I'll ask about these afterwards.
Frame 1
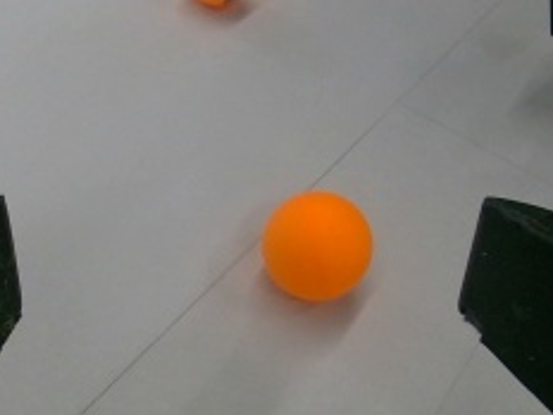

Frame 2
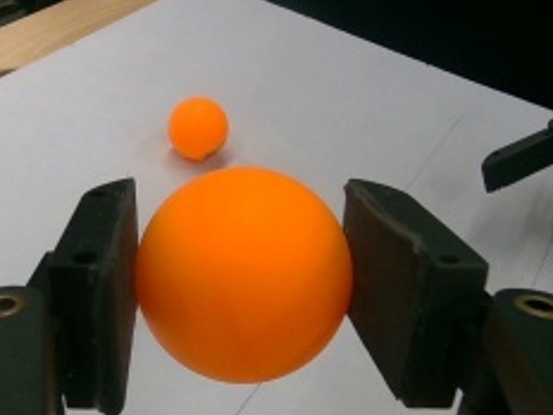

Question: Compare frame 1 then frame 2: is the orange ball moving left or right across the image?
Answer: left

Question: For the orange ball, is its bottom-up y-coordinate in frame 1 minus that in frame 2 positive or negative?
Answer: negative

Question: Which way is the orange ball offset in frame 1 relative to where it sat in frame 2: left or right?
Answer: right

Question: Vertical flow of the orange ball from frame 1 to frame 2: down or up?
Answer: up

